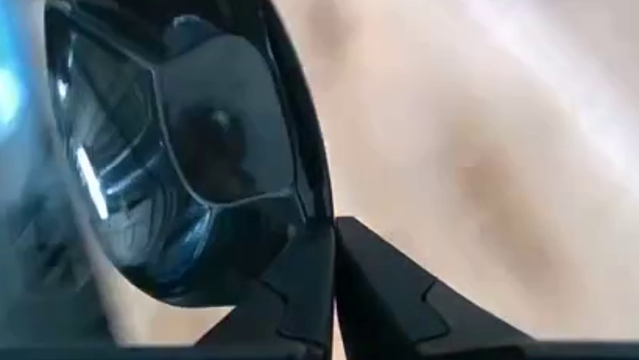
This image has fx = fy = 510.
- Is it the case that the round mini plate @ (178, 123) lies farther from the camera than the point at (331, 155)? Answer yes or no.
= no
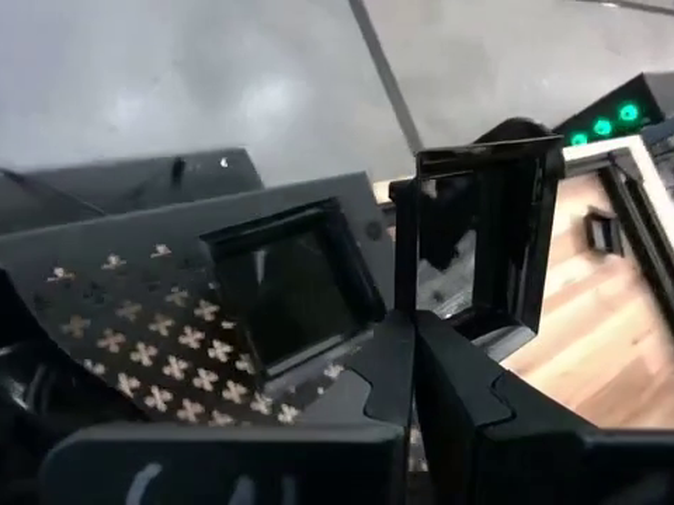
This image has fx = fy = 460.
- Is it the case that the point at (93, 143) lies farther from the camera than the point at (618, 194)? Answer yes or no.
= yes
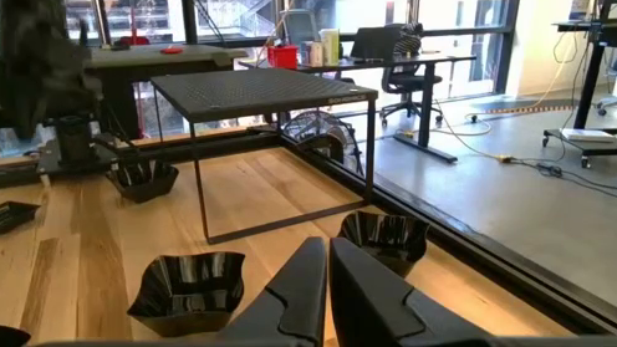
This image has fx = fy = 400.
- Is it the case that the scalloped plate @ (189, 294) lies farther from the camera than the point at (523, 231)? Answer yes or no.
= no
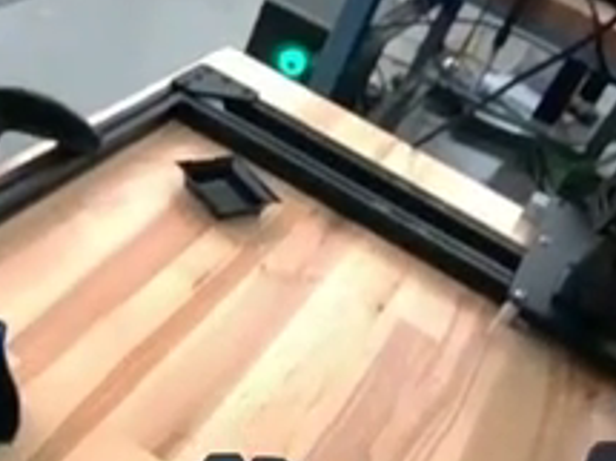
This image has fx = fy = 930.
- Is it the case that the point at (350, 95) lies farther from the camera than the point at (290, 370)? Answer yes or no.
= yes
